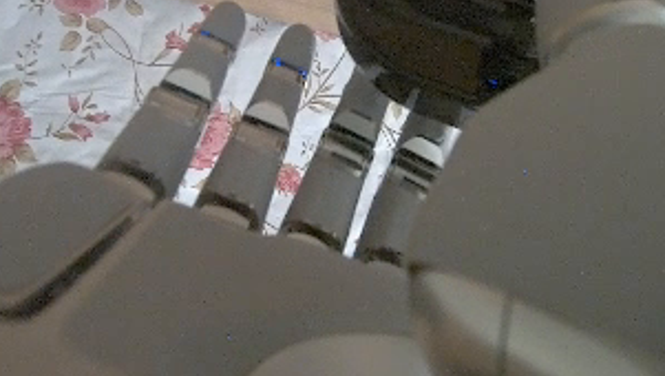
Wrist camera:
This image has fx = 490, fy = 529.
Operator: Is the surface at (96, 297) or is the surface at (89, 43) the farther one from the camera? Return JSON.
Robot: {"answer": "surface at (89, 43)"}
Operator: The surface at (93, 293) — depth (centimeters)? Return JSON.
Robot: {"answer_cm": 6.1}
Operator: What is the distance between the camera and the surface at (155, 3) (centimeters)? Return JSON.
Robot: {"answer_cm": 56.5}
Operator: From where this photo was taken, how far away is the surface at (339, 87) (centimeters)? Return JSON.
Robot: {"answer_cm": 62.5}
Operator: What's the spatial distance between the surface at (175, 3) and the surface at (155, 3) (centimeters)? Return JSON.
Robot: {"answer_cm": 2.2}
